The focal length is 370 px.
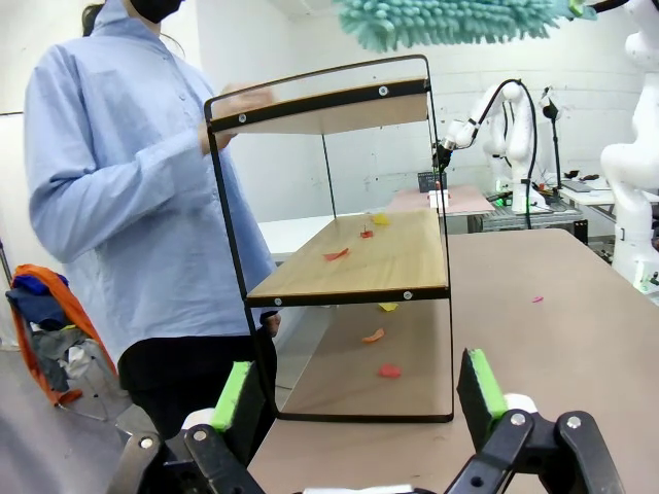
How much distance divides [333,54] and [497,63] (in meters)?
1.574

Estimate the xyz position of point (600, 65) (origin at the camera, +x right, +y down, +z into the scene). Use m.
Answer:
(2.709, -1.875, 2.670)

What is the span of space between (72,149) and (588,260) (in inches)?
38.82

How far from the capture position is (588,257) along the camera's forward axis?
72.8cm

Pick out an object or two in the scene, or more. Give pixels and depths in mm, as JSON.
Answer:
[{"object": "person", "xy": [125, 185], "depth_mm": 392}]

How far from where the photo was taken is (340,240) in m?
0.536

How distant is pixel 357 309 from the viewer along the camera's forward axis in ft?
2.247

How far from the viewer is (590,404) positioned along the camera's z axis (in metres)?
0.322

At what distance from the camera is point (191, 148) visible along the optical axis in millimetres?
436

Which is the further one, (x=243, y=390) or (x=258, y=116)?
(x=258, y=116)

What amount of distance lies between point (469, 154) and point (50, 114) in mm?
3425

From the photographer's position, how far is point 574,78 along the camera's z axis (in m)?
2.794

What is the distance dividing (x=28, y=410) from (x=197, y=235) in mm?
2366

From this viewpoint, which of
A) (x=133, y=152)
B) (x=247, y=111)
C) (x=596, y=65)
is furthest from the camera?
(x=596, y=65)

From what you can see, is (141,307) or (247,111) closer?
(247,111)

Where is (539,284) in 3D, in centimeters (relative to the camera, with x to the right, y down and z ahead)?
(40.9, 6.2, 65.0)

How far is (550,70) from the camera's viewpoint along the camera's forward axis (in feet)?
9.298

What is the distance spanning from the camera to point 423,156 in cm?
335.9
